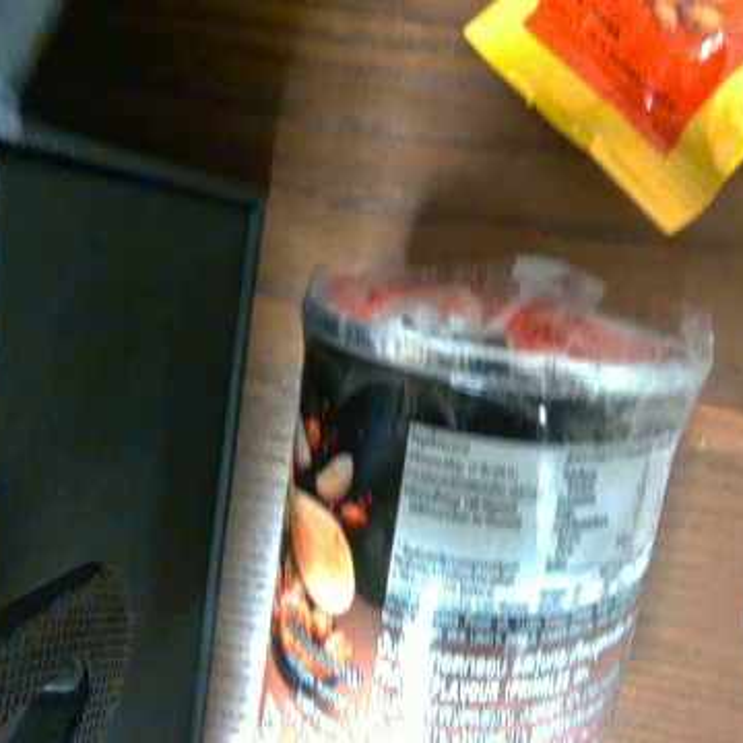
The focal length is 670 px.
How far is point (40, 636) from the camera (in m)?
0.075
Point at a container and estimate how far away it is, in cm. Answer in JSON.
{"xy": [500, 399], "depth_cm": 8.4}
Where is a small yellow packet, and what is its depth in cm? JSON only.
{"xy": [673, 81], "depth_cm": 11.6}
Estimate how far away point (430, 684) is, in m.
0.094
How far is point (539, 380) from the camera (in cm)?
8.4
